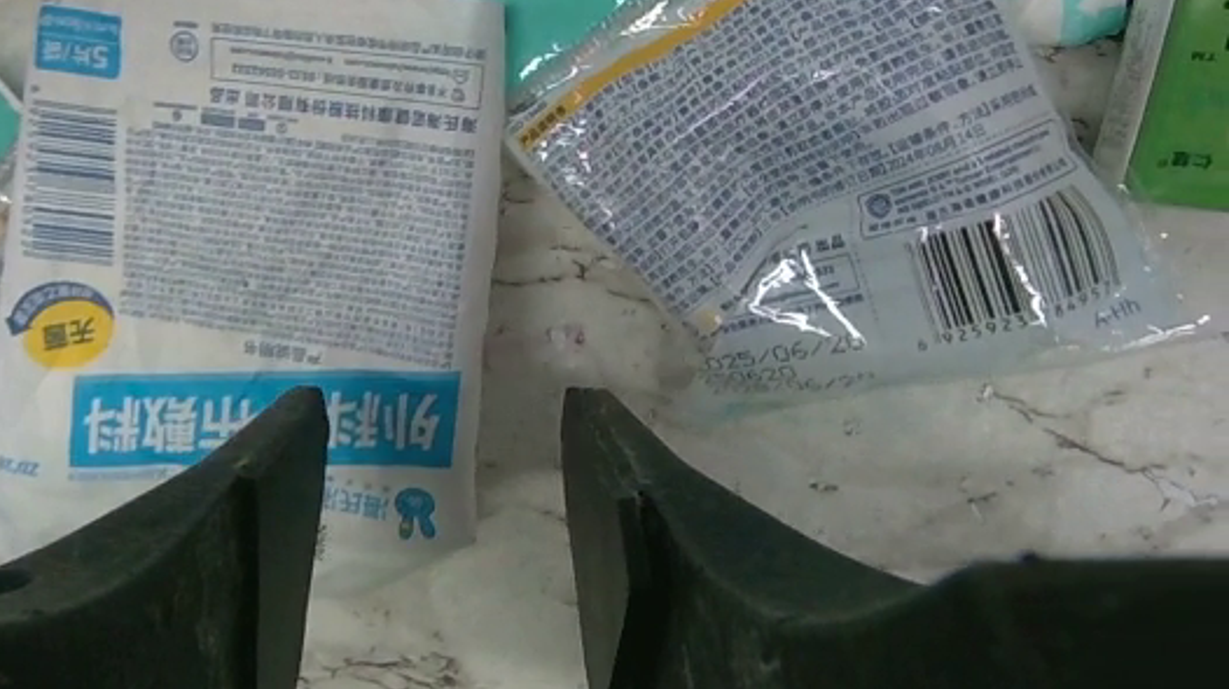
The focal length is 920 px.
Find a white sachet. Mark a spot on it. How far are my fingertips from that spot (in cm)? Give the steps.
Where the fingertips would meet: at (443, 404), depth ≈ 14.9 cm
White sachet: at (260, 230), depth ≈ 15.5 cm
Ahead = object depth - fingertip depth = 15.5 - 14.9 = 0.6 cm
Right of the fingertips ≈ -3.1 cm
Down from the fingertips ≈ -2.9 cm
Straight-line distance = sqrt(ahead^2 + right^2 + down^2) = sqrt(0.6^2 + (-3.1)^2 + (-2.9)^2) = 4.3 cm
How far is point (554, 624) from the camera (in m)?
0.185
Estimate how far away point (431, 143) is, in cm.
14.9
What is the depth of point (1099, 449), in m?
0.149
